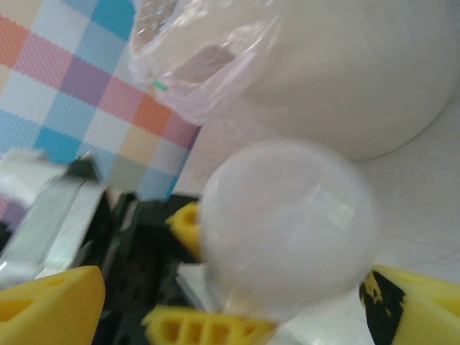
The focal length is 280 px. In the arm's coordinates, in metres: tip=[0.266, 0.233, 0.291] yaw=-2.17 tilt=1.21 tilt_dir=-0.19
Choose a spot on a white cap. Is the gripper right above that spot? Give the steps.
White cap: pixel (290, 217)
Going straight down, the gripper lands at: (457, 326)
Gap right in the image ~ 0.022 m, after correcting for the viewing angle (in raw pixels, the point is left of the landing spot)
Gap up in the image ~ 0.016 m
Image right, in the arm's axes = (cos(yaw), sin(yaw)) = (cos(-2.17), sin(-2.17)) = (-0.564, -0.826)
Image up, in the arm's axes = (-sin(yaw), cos(yaw)) = (0.826, -0.564)
Move = gap right * image right + gap up * image up = 0.022 * (-0.564, -0.826) + 0.016 * (0.826, -0.564) = (0.001, -0.027) m
Goal = tip + move = (0.266, 0.233) + (0.001, -0.027) = (0.267, 0.206) m
Length of the move = sqrt(0.001**2 + (-0.027)**2) = 0.027 m
Lined up (within 0.02 m)? 0.027 >= 0.02, so no
